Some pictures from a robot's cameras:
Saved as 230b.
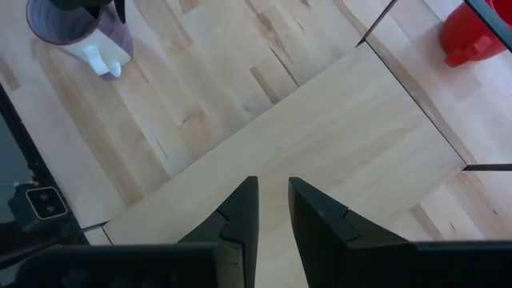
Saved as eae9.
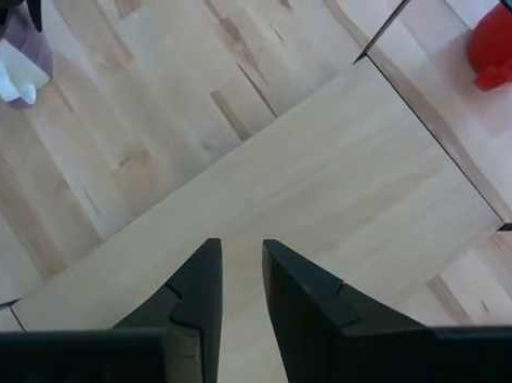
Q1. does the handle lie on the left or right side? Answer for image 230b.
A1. right

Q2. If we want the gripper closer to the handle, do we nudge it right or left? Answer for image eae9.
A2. right

